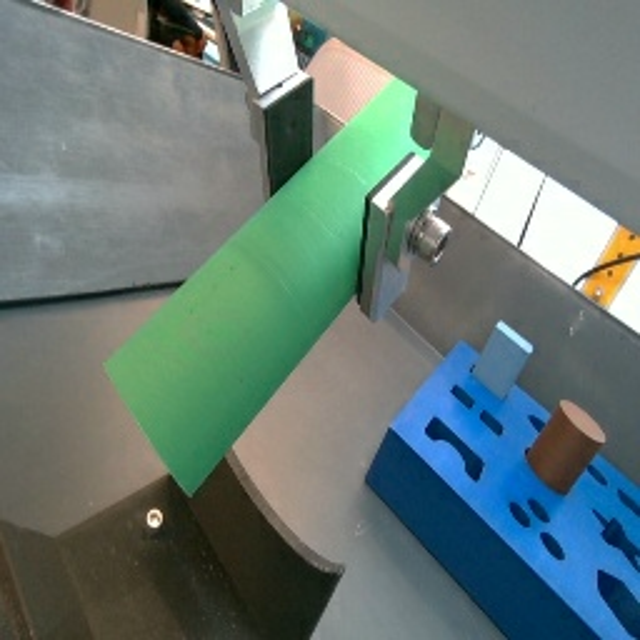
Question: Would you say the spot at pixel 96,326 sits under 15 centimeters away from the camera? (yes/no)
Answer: No

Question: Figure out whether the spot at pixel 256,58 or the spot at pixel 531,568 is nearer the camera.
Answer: spot at pixel 256,58

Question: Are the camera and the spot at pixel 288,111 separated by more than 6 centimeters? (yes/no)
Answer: Yes

